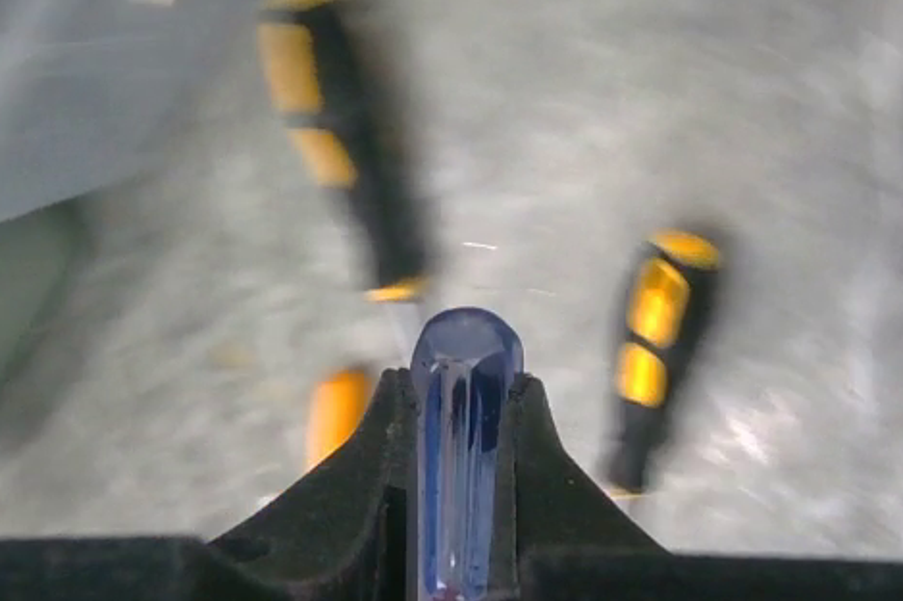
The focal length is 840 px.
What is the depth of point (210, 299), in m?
0.35
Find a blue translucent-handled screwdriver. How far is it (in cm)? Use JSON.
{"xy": [461, 390], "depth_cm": 12.0}
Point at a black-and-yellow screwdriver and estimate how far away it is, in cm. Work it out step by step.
Location: (676, 264)
Edge pixels: (630, 494), (683, 229)
Apparent size = √((683 − 630)² + (494 − 229)²) = 270 px
True size ≈ 8.7 cm
Distance from the camera = focal length × true size ÷ apparent size = 840 × 8.7 ÷ 270 = 27.1 cm
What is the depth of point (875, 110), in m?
0.22
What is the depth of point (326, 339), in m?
0.33
